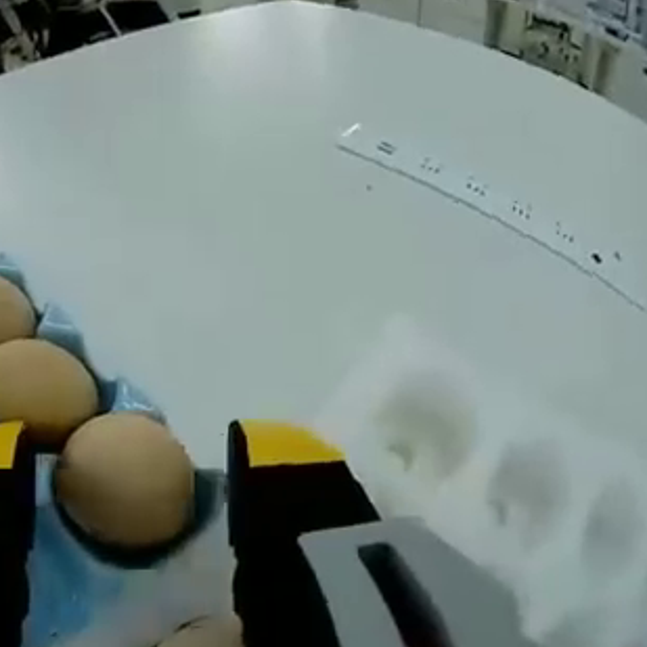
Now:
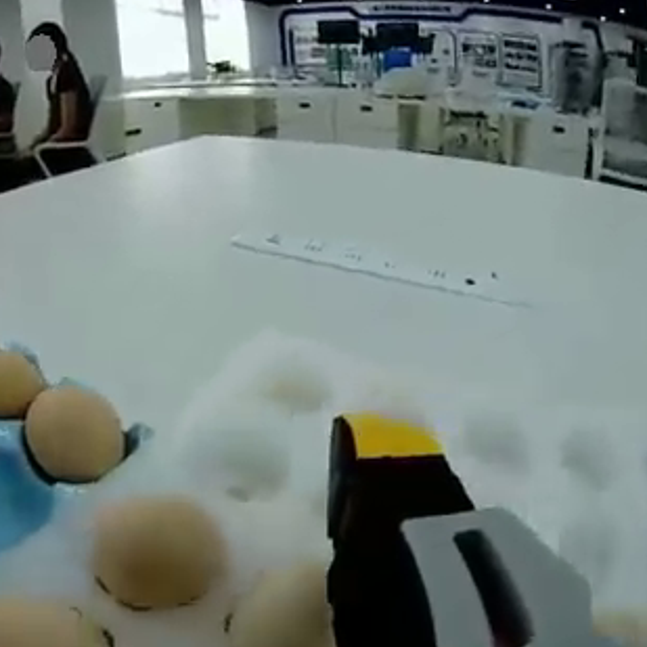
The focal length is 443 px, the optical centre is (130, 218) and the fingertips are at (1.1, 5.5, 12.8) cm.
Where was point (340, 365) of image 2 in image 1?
[483, 395]
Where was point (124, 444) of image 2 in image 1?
[194, 497]
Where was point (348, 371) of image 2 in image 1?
[493, 406]
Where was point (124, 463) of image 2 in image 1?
[195, 538]
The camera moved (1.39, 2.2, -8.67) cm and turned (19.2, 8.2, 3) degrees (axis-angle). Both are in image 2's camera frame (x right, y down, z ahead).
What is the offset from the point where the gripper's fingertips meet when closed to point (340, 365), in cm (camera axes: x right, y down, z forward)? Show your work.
Match in image 1: (483, 395)
Lens distortion: too large to triangulate
Estimated depth ≈ 19.8 cm
Right of the camera ≈ 10.6 cm
Down from the camera ≈ 7.5 cm
Offset = (right, down, depth) − fingertips = (10.6, 7.5, 19.8) − (1.1, 5.5, 12.8) = (9.5, 2.0, 7.0) cm
Between the fingers? no
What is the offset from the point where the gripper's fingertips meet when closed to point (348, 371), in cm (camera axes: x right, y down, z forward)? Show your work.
Match in image 1: (493, 406)
Lens distortion: too large to triangulate
Estimated depth ≈ 19.2 cm
Right of the camera ≈ 10.8 cm
Down from the camera ≈ 7.6 cm
Offset = (right, down, depth) − fingertips = (10.8, 7.6, 19.2) − (1.1, 5.5, 12.8) = (9.7, 2.1, 6.4) cm
Between the fingers? no
